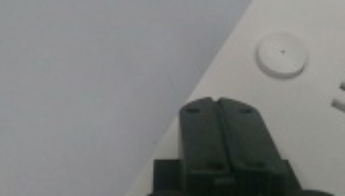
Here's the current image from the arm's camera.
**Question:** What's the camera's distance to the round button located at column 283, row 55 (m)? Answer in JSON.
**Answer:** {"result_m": 0.128}

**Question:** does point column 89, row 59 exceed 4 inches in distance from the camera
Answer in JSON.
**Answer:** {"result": true}

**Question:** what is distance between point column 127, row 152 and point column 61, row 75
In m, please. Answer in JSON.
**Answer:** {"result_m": 0.039}

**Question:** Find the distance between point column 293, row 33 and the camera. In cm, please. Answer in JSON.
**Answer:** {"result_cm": 13.4}

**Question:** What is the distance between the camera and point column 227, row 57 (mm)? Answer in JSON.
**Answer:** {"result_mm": 129}

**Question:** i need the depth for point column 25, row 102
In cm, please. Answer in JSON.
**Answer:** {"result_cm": 15.5}

